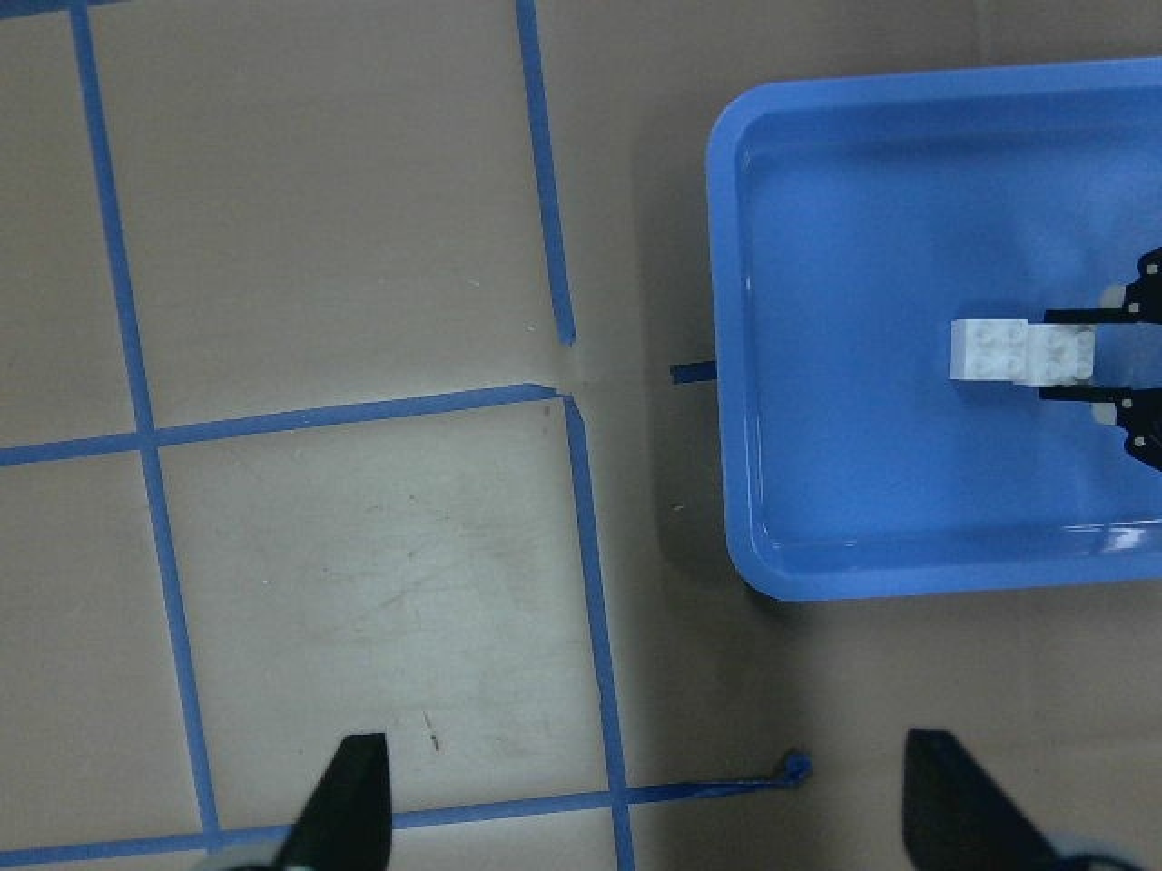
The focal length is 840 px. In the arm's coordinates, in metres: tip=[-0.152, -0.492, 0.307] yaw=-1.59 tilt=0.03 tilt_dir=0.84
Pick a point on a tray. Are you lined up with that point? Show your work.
Tray: pixel (872, 238)
Spot straight below the gripper: (619, 491)
Gap right in the image ≈ 0.138 m
Gap up in the image ≈ 0.138 m
Image right, in the arm's axes = (cos(yaw), sin(yaw)) = (cos(-1.59), sin(-1.59)) = (-0.019, -1.000)
Image up, in the arm's axes = (-sin(yaw), cos(yaw)) = (1.000, -0.019)
Move = gap right × image right + gap up × image up = 0.138 × (-0.019, -1.000) + 0.138 × (1.000, -0.019) = (0.135, -0.141) m
New position = tip + move = (-0.152, -0.492) + (0.135, -0.141) = (-0.017, -0.633) m
Distance to move = √(0.135² + (-0.141)²) = 0.195 m
Lined up (within 0.02 m)? 0.195 ≥ 0.02, so no
